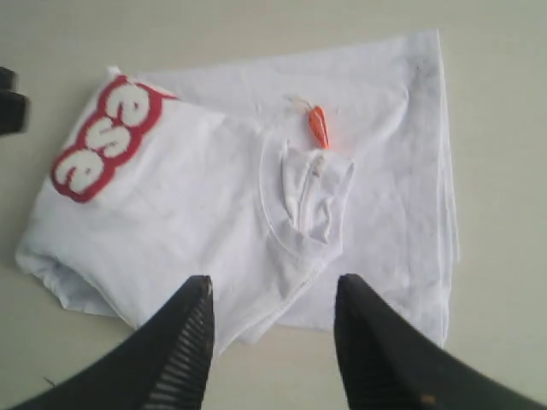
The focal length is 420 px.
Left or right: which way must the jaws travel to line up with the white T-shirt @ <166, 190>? Left
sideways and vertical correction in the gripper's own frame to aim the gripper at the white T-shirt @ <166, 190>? Left: 9.7 centimeters, down: 6.3 centimeters
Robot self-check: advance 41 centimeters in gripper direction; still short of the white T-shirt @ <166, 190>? No
